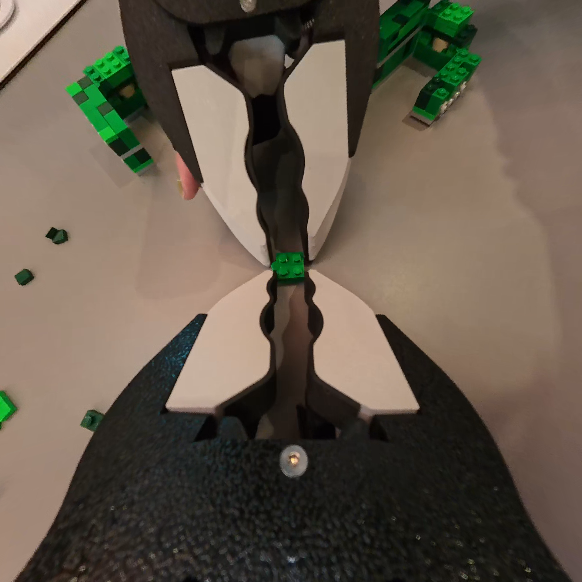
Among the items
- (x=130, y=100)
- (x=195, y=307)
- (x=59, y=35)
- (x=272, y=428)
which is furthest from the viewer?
(x=59, y=35)

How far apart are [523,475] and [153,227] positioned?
243 mm

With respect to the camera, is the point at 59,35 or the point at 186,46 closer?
the point at 186,46

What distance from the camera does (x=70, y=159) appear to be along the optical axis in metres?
0.18

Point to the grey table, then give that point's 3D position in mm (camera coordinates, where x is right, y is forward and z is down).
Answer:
(441, 252), at (90, 146, -23)

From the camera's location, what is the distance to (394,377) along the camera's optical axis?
71 mm

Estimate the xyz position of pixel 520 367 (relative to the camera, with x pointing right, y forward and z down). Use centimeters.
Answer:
(11.9, 12.6, 3.9)

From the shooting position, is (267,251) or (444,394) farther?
(267,251)

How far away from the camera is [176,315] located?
146mm

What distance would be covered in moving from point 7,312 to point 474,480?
241 mm

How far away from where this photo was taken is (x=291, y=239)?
0.508ft

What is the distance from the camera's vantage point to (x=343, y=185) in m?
0.12

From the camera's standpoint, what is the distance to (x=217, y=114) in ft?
0.33

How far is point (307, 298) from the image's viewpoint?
0.12 metres

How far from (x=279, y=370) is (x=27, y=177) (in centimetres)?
23.5

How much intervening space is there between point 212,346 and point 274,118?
143 mm

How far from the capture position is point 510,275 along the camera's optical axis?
5.48 inches

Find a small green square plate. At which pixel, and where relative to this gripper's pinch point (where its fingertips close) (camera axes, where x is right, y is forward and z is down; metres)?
(289, 267), offset (-0.001, -0.004, -0.004)

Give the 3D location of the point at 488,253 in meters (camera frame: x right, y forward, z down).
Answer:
(0.116, 0.144, -0.022)
